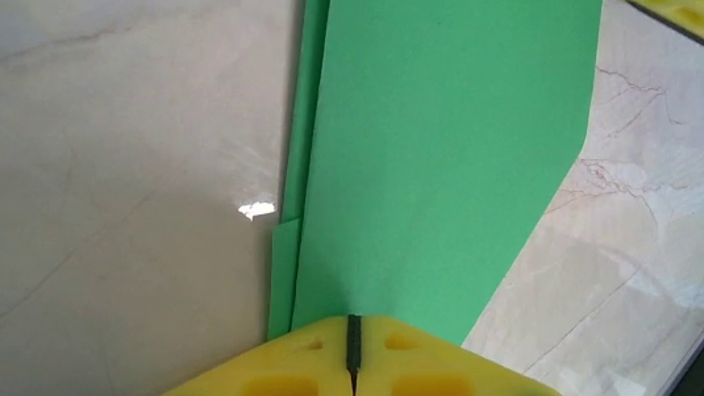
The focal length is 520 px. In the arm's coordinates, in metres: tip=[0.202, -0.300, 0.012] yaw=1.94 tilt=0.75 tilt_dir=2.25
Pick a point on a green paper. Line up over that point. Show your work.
Green paper: at (459, 40)
Where the gripper would land: (343, 339)
Error right in the image ≈ 0.025 m
Error up in the image ≈ 0.054 m
Image right, in the arm's axes = (cos(yaw), sin(yaw)) = (cos(1.94), sin(1.94)) = (-0.361, 0.933)
Image up, in the arm's axes = (-sin(yaw), cos(yaw)) = (-0.933, -0.361)
Move = error right · image right + error up · image up = 0.025 · (-0.361, 0.933) + 0.054 · (-0.933, -0.361) = (-0.059, 0.004) m
New position = tip + move = (0.202, -0.300) + (-0.059, 0.004) = (0.143, -0.296) m
Distance to move = √((-0.059)² + 0.004²) = 0.059 m
Lined up already (within 0.02 m)? 0.059 ≥ 0.02, so no
